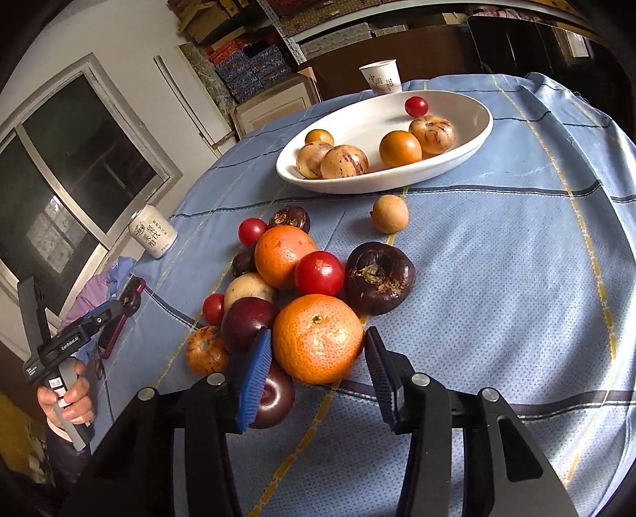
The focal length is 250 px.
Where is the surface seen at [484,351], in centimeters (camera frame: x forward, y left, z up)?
(9.9, -8.4, -4.1)

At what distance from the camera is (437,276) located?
137 mm

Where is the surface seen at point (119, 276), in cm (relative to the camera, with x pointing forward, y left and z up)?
(59.9, 65.1, -1.6)

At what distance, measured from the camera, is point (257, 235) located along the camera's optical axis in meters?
0.21

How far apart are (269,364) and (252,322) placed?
1.16 inches

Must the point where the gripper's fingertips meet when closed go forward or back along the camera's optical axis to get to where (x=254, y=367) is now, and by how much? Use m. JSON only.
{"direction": "back", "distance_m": 0.045}

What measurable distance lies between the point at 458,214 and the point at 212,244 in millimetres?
277

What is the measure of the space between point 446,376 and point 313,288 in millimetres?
85

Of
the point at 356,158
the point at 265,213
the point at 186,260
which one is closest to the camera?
the point at 356,158

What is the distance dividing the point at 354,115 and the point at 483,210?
267mm

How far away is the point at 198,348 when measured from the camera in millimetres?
147

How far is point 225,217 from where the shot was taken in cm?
32.6

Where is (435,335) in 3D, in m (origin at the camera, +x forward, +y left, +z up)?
(0.118, -0.062, -0.035)

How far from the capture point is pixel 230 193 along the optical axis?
1.251 feet

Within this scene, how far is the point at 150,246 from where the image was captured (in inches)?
13.59

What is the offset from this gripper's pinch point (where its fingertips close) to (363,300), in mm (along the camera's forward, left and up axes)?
(5, -23, 20)

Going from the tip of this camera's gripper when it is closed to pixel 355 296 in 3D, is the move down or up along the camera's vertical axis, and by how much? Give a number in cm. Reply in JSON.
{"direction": "up", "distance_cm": 2.2}

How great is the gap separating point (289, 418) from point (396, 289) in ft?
0.31

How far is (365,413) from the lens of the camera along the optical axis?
109 mm

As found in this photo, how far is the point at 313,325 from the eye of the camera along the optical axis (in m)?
0.11

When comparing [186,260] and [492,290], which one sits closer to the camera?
[492,290]

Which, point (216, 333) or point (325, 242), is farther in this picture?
point (325, 242)

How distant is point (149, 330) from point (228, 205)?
0.713 feet

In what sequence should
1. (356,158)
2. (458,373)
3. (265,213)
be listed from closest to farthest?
(458,373), (356,158), (265,213)

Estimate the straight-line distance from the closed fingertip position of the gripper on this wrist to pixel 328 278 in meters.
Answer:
0.03

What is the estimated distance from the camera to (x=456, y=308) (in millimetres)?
121

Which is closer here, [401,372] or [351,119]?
[401,372]
